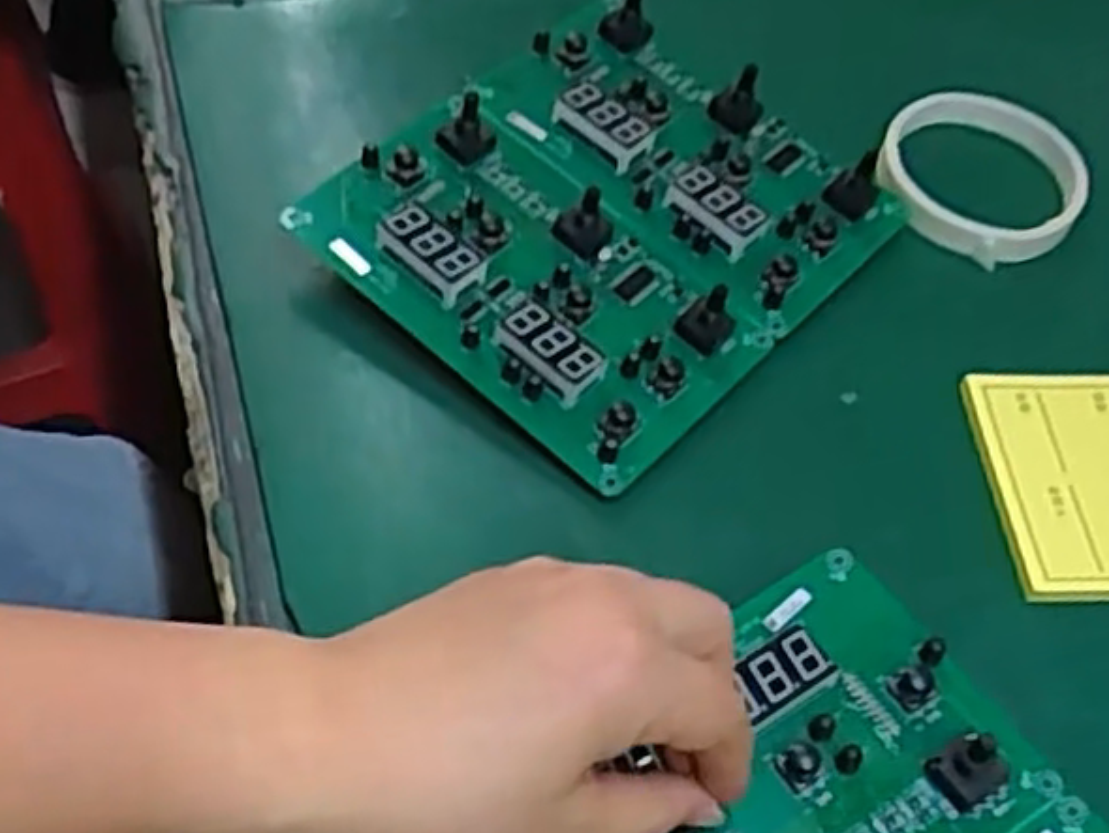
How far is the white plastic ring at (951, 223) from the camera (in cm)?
54.7
